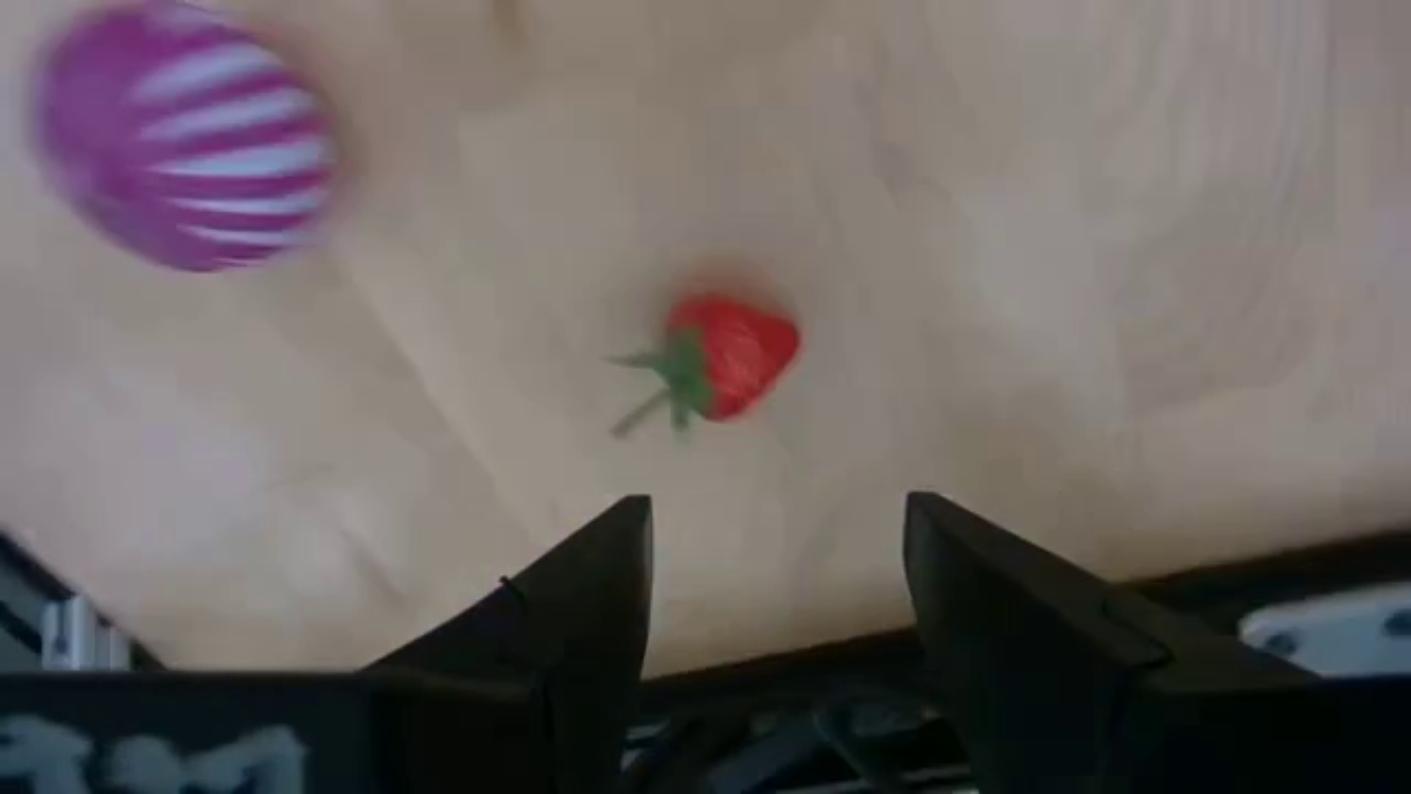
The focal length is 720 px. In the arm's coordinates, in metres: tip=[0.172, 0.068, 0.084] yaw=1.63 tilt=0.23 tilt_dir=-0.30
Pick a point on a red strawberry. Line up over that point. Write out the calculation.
Red strawberry: pixel (722, 356)
Spot straight below the gripper: (777, 273)
Offset right in the image ≈ -0.014 m
Offset up in the image ≈ -0.011 m
Image right, in the arm's axes = (cos(yaw), sin(yaw)) = (cos(1.63), sin(1.63)) = (-0.059, 0.998)
Image up, in the arm's axes = (-sin(yaw), cos(yaw)) = (-0.998, -0.059)
Move = offset right · image right + offset up · image up = -0.014 · (-0.059, 0.998) + (-0.011) · (-0.998, -0.059) = (0.012, -0.013) m
New position = tip + move = (0.172, 0.068) + (0.012, -0.013) = (0.184, 0.055) m
Distance to move = √(0.012² + (-0.013)²) = 0.018 m
Lined up already (within 0.02 m)? 0.018 < 0.02, so yes
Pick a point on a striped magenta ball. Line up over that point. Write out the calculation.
Striped magenta ball: pixel (184, 135)
Spot straight below the gripper: (777, 273)
Offset right in the image ≈ -0.120 m
Offset up in the image ≈ 0.043 m
Image right, in the arm's axes = (cos(yaw), sin(yaw)) = (cos(1.63), sin(1.63)) = (-0.059, 0.998)
Image up, in the arm's axes = (-sin(yaw), cos(yaw)) = (-0.998, -0.059)
Move = offset right · image right + offset up · image up = -0.120 · (-0.059, 0.998) + 0.043 · (-0.998, -0.059) = (-0.036, -0.122) m
New position = tip + move = (0.172, 0.068) + (-0.036, -0.122) = (0.136, -0.054) m
Distance to move = √((-0.036)² + (-0.122)²) = 0.127 m
Lined up already (within 0.02 m)? 0.127 ≥ 0.02, so no
